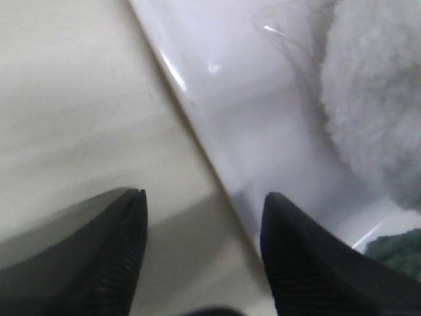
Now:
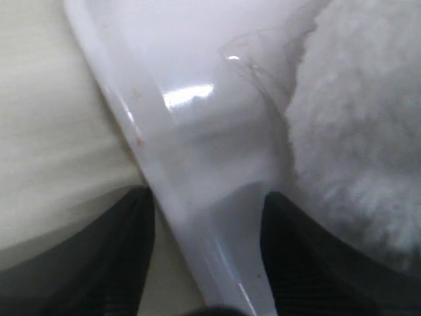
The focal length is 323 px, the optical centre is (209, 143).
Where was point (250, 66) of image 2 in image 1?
[279, 36]
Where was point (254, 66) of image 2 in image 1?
[283, 36]
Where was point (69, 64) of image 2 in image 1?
[124, 33]
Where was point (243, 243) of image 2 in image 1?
hidden
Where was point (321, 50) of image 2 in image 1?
[358, 14]
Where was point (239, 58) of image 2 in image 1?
[269, 28]
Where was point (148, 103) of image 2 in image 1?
[195, 69]
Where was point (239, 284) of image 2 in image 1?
hidden
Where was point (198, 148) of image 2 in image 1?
[239, 112]
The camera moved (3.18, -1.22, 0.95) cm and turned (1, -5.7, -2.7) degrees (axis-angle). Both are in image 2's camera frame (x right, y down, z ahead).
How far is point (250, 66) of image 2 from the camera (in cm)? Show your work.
Same point in image 1: (279, 36)
Lens distortion: small
With the camera's turn undone = (279, 36) rotated by (-1, 5.7, 2.7) degrees = (318, 44)
Disparity in x = 318 - 250 = 68 px
Pixels from centre = 318 - 209 = 109 px
Depth = (focal length × move right - pixels from centre × move ahead) / disparity = (323 × 3.18 - 109 × 0.95) / 68 = (1027.14 - 103.55) / 68 = 923.59 / 68 = 13.6 cm
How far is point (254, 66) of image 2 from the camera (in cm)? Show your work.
Same point in image 1: (283, 36)
Lens distortion: small
With the camera's turn undone = (283, 36) rotated by (-1, 5.7, 2.7) degrees = (322, 44)
Disparity in x = 322 - 254 = 68 px
Pixels from centre = 322 - 209 = 113 px
Depth = (focal length × move right - pixels from centre × move ahead) / disparity = (323 × 3.18 - 113 × 0.95) / 68 = (1027.14 - 107.35) / 68 = 919.79 / 68 = 13.5 cm
